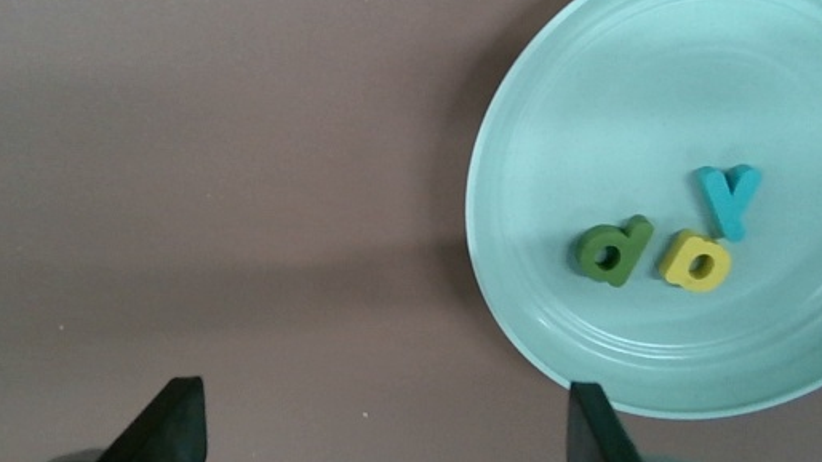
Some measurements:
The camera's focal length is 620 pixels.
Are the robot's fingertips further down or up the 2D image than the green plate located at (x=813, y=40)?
down
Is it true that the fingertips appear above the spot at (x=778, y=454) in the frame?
yes
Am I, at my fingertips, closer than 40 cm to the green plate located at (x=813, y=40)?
yes
